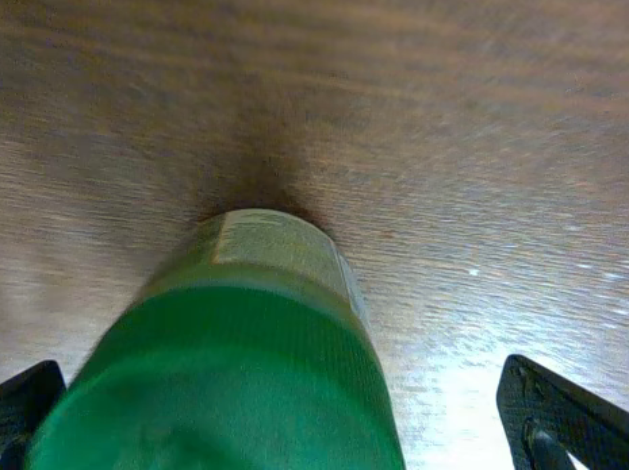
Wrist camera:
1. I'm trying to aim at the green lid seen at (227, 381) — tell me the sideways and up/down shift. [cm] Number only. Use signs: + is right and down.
(-0.8, -2.1)
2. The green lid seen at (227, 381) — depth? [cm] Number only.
6.7
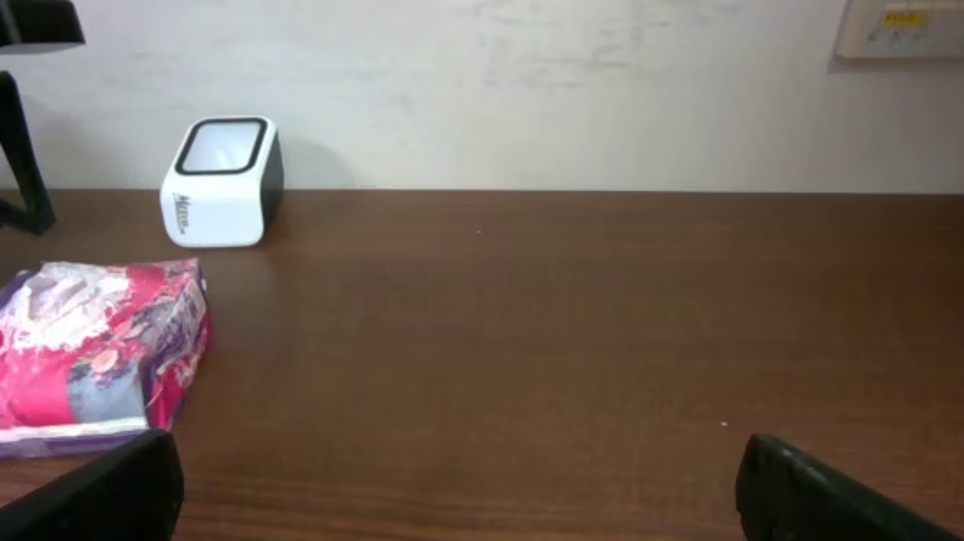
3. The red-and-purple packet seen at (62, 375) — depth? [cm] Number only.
28.9
